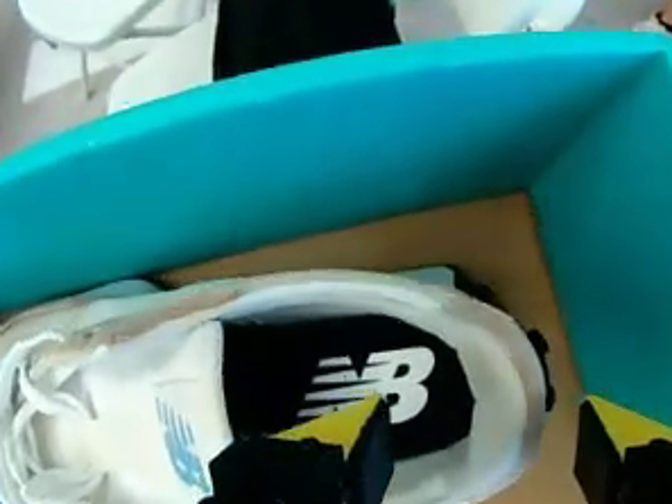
What depth does the camera see pixel x=593, y=249 at?
a) 584 millimeters
b) 172 millimeters
c) 93 millimeters
d) 317 millimeters
=> b
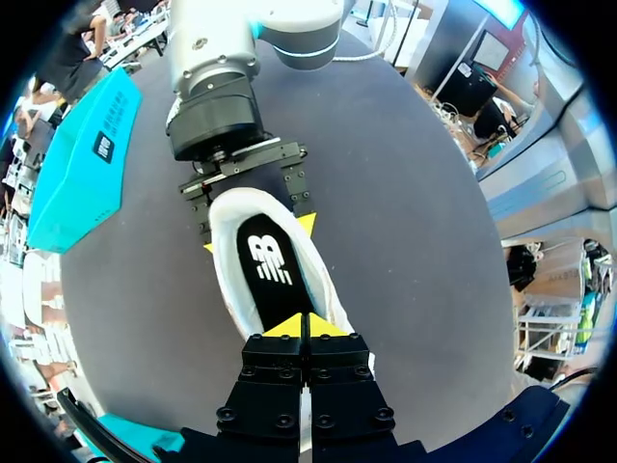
What depth does the camera see pixel x=195, y=190 at?
a) 82 millimeters
b) 123 millimeters
c) 55 millimeters
d) 183 millimeters
=> d
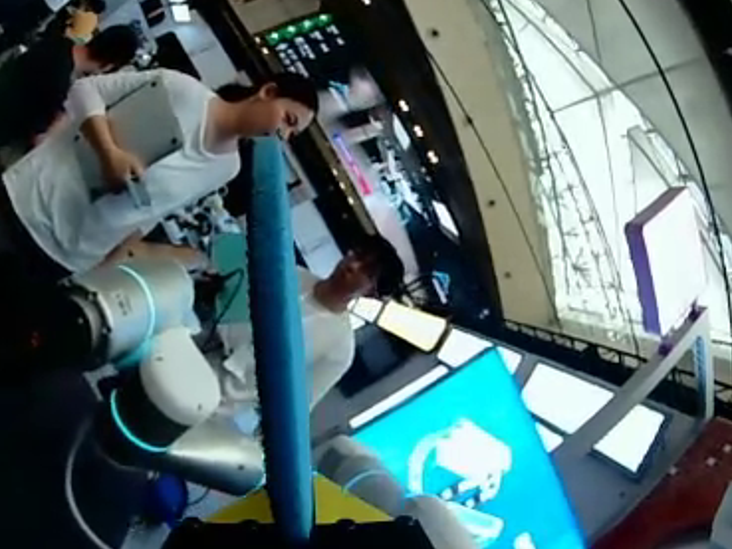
What depth does the camera see pixel x=653, y=171 at?
a) 2132 millimeters
b) 4581 millimeters
c) 992 millimeters
=> b
